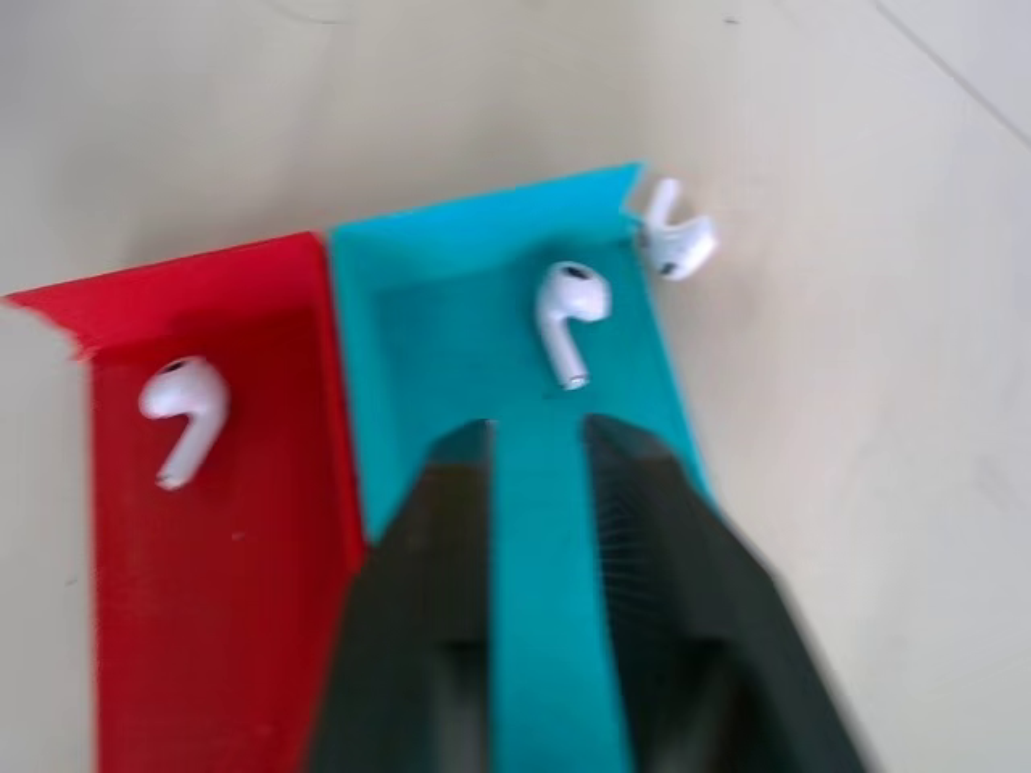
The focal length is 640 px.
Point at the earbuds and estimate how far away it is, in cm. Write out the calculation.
Pixel: (181, 409)
Edges: (175, 361), (199, 466)
Size in pixels = sqrt((199 - 175)^2 + (466 - 361)^2) = 108 px
Real size: about 2.8 cm
Distance from the camera = focal length * real size / size in pixels = 640 * 2.8 / 108 = 16.6 cm
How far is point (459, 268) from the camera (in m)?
0.175
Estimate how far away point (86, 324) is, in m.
0.165
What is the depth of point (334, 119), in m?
0.201
